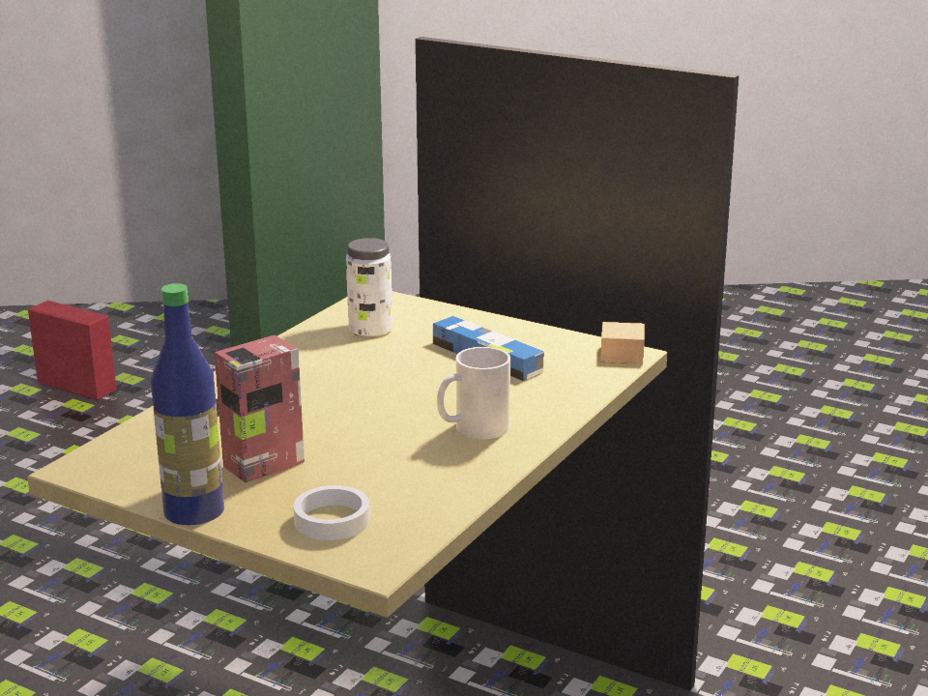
Say the depth of the box at 623,342. (Unit: meters)
=> about 2.24 m
Which is more close to camera, the bottle at 186,420 or the jar at 369,287?
=> the bottle
Which is at a greater distance from the camera, the spot at pixel 166,463 or the spot at pixel 87,226?
=> the spot at pixel 87,226
Tell me how far it is between the box at 623,342 and the bottle at 186,420. (Unit: meters)
=> about 0.76 m
